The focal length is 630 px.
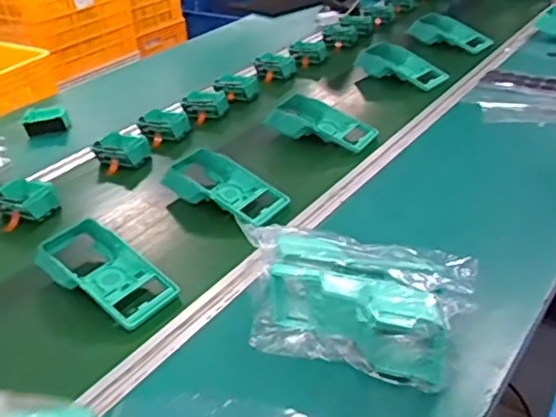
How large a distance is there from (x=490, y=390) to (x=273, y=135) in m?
0.61

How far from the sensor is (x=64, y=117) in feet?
3.92

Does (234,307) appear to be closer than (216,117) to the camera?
Yes

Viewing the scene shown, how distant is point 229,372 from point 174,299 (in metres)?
0.14

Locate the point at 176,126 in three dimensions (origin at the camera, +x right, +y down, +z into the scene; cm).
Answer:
(-18.0, -14.7, 111.5)

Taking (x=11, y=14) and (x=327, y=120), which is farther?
(x=11, y=14)

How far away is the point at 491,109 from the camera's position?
1.13 meters

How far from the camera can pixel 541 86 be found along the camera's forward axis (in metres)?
1.24

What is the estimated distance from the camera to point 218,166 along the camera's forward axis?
3.184 feet

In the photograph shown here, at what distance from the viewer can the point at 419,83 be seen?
49.55 inches

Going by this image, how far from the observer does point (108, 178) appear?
3.359ft

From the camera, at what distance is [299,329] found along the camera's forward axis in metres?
0.68

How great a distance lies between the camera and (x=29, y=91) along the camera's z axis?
1378 mm

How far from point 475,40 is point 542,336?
2.390 feet

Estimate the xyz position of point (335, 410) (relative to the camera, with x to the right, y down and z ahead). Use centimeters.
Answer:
(5.5, 19.4, 60.6)

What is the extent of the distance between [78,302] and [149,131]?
17.29 inches

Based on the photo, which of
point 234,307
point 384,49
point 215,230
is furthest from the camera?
point 384,49

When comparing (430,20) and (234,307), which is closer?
(234,307)

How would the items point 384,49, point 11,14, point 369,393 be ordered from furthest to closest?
point 11,14
point 384,49
point 369,393

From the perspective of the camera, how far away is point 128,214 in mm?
902

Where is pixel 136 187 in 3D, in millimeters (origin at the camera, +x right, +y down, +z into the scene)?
(-230, -34, 1015)

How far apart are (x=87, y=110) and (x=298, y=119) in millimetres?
1352

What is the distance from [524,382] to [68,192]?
116.5 cm
